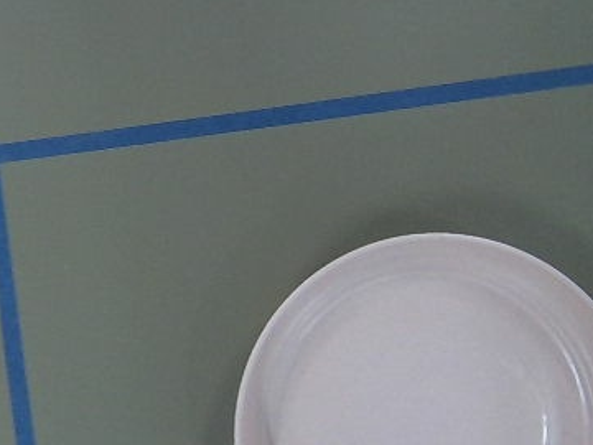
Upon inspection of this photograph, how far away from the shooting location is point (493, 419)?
0.411 metres

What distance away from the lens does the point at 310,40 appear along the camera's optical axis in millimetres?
411

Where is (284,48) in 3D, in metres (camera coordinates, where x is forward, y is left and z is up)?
(0.410, 0.007, 0.093)

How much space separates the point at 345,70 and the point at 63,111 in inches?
6.03

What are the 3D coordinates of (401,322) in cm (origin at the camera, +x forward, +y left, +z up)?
(40.8, -5.4, -5.2)

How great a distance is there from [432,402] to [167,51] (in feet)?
0.762

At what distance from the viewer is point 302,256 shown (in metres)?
0.410

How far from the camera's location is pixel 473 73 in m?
0.417

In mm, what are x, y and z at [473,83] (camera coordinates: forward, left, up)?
(416, -93, 74)

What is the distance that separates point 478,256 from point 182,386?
0.168 meters

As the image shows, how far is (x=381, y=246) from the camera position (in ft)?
1.267

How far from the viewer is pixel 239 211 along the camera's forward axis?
409mm

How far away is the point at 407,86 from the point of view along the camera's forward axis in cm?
41.4

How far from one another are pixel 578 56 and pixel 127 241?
0.258m

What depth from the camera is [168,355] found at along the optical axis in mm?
406

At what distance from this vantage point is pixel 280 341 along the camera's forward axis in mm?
393

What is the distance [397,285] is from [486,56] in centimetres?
13.0

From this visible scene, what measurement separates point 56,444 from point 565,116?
32.1 cm
